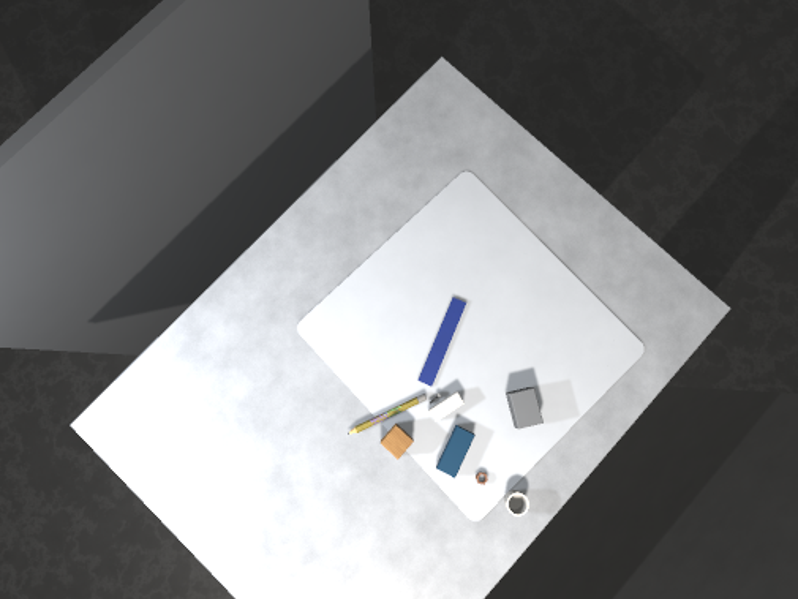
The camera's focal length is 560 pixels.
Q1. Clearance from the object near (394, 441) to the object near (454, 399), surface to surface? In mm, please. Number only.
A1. 43

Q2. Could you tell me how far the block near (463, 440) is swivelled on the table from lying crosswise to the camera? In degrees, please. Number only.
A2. 63

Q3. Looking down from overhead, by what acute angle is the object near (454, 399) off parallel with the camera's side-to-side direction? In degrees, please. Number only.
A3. 33

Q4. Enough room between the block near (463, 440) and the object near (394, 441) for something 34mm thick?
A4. Yes.

